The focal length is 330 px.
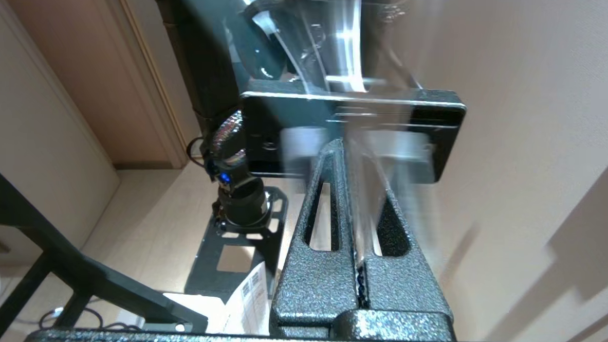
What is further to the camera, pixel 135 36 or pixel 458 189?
pixel 135 36

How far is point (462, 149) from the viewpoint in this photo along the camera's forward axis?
631 millimetres

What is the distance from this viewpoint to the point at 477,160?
1.893 feet

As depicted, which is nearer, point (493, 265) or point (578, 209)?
point (578, 209)

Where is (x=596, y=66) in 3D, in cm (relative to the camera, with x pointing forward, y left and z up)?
(30.9, -28.3, 10.2)

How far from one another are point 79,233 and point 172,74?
0.714 m

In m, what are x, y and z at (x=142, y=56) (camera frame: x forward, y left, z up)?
(1.262, 0.611, 0.433)

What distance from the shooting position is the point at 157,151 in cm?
148.1

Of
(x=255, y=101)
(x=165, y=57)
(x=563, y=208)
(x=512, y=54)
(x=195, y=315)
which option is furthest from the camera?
(x=165, y=57)

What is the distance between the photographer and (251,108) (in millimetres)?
158

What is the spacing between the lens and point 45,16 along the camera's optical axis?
1131mm

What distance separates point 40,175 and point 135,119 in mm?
383

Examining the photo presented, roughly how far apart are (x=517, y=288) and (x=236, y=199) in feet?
1.528

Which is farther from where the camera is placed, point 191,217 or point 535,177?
point 191,217

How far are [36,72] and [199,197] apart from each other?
28.30 inches

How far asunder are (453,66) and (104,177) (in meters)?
1.415

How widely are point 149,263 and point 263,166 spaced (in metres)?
1.144

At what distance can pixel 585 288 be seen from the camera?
34.5 centimetres

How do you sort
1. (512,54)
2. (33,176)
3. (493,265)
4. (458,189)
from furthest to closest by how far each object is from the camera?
(33,176) → (458,189) → (493,265) → (512,54)

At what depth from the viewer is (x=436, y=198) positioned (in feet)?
2.677

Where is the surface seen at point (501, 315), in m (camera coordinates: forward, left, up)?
(0.530, -0.324, -0.237)

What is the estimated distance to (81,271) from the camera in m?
0.259

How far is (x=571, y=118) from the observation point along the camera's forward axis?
0.346 meters
